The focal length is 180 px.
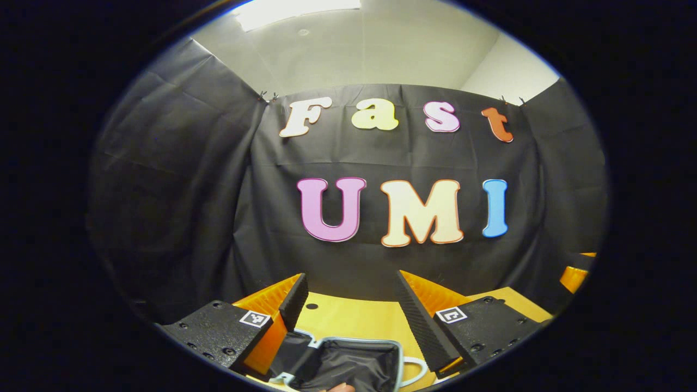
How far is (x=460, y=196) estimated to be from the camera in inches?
25.07

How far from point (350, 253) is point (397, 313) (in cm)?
36.1

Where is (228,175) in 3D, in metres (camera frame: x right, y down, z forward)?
(-0.629, -0.145, 0.751)

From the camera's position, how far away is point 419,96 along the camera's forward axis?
2.356 ft

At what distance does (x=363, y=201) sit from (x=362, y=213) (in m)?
0.055

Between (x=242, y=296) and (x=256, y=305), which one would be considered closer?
(x=256, y=305)

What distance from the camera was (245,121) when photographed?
0.819m

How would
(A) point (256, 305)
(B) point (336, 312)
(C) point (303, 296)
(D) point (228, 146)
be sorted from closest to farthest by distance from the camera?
(A) point (256, 305) → (C) point (303, 296) → (B) point (336, 312) → (D) point (228, 146)

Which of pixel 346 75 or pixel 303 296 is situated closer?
pixel 303 296

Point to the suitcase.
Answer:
[348, 365]

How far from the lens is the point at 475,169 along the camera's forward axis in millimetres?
630

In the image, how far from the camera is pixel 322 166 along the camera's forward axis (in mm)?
759

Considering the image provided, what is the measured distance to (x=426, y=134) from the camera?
693 millimetres

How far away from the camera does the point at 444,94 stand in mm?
688

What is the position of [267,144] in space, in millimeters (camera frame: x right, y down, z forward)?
(-443, -340, 836)

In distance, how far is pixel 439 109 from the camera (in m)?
0.695

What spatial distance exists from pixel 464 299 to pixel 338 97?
102.2cm

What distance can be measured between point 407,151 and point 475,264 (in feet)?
2.193
